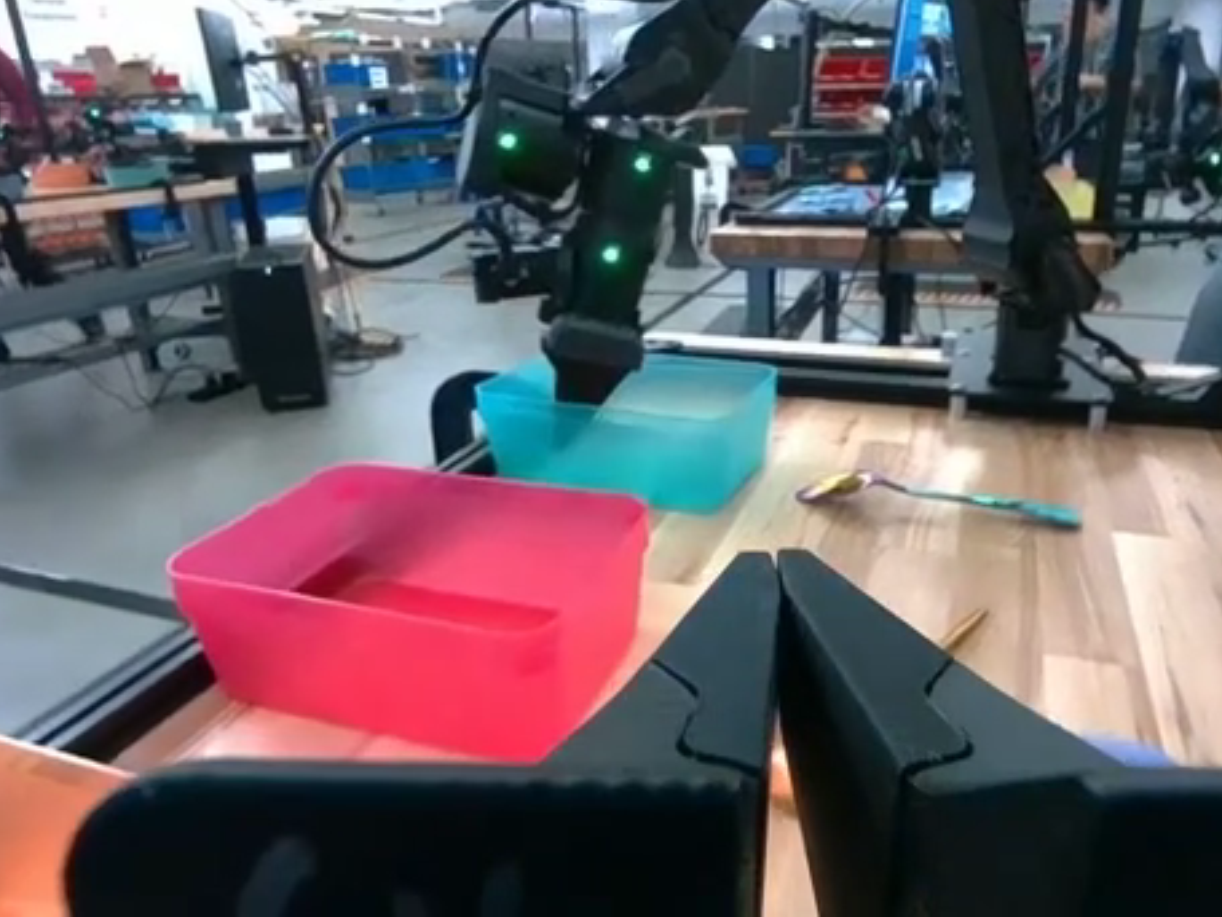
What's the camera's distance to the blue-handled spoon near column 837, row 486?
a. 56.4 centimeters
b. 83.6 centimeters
a. 56.4 centimeters
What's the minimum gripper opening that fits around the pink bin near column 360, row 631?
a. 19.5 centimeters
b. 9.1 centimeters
a. 19.5 centimeters
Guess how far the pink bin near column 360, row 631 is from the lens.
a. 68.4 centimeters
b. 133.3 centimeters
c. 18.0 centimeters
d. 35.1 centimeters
d. 35.1 centimeters
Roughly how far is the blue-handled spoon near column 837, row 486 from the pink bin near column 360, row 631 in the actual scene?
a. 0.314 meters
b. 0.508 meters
a. 0.314 meters
